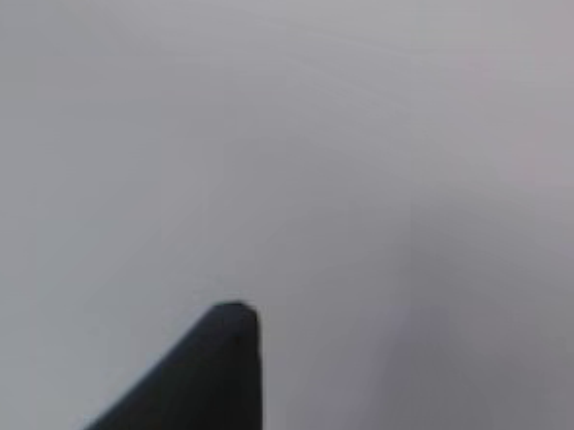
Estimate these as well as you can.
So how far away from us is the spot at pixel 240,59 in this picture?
about 10.6 in
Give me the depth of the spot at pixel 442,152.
about 10.6 in
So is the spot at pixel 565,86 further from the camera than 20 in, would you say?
no
